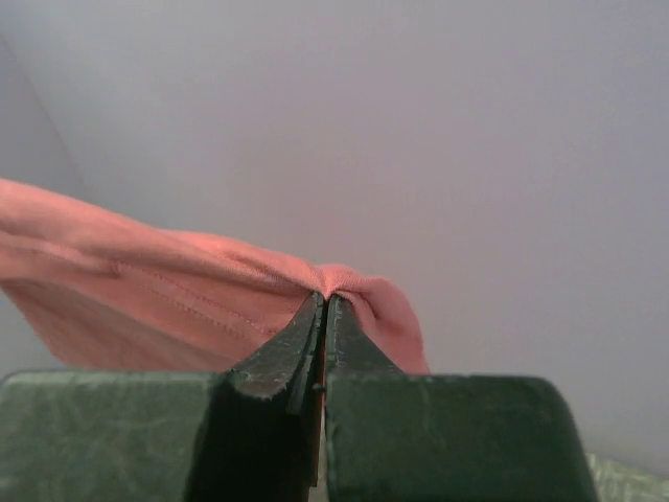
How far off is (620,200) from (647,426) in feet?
1.228

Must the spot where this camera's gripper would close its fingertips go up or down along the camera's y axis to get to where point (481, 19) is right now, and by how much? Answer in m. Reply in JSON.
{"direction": "up", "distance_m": 0.228}

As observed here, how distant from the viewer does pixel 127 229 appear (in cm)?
18.1

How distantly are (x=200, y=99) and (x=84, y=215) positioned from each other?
431 mm

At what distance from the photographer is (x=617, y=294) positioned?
0.470 meters

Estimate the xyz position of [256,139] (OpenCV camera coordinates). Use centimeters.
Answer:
(-11.8, -14.9, 56.1)

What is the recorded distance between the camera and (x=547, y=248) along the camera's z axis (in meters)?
0.473

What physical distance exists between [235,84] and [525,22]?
341mm

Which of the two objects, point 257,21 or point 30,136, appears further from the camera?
point 30,136

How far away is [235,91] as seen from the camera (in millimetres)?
531

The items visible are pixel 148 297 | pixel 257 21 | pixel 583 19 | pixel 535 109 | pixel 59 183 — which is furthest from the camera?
pixel 59 183

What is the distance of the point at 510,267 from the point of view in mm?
509

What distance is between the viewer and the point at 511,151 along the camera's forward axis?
0.426m

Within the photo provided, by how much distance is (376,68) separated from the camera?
0.437 meters

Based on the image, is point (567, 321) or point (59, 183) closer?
point (567, 321)

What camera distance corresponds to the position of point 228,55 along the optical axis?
1.652 feet

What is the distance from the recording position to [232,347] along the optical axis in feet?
0.628

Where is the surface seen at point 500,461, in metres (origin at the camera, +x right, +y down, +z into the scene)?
(0.011, 0.015, 0.030)

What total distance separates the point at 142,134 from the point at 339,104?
36.4cm

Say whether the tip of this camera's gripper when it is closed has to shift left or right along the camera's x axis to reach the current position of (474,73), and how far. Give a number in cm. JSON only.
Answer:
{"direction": "right", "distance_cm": 13.3}

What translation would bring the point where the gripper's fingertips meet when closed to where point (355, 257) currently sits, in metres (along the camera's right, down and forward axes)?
(0.025, -0.005, 0.465)

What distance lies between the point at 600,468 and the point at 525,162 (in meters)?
0.523

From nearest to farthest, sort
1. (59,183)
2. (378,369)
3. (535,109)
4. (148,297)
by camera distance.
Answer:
1. (378,369)
2. (148,297)
3. (535,109)
4. (59,183)

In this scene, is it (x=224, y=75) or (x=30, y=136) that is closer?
(x=224, y=75)

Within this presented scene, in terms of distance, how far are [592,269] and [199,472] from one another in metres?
0.523

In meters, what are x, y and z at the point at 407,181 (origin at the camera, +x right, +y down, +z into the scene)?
(0.078, -0.082, 0.500)

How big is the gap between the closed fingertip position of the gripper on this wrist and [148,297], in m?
0.095
